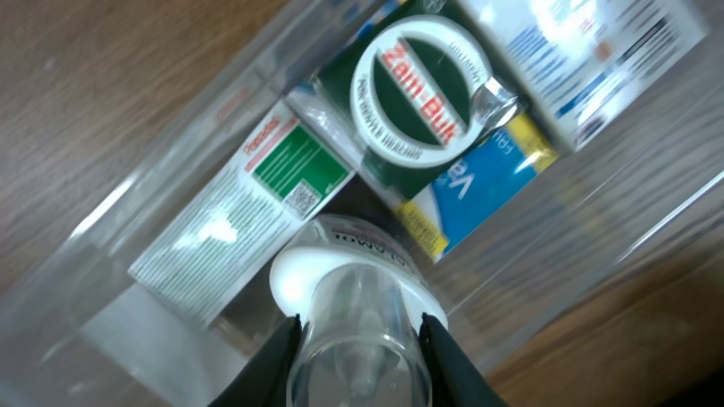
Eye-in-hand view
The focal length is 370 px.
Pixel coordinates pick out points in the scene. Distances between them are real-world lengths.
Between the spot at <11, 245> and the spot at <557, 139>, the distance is 30.5 cm.
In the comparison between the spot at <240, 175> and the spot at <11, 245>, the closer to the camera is the spot at <240, 175>.
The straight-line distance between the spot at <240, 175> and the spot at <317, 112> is 5.0 cm.
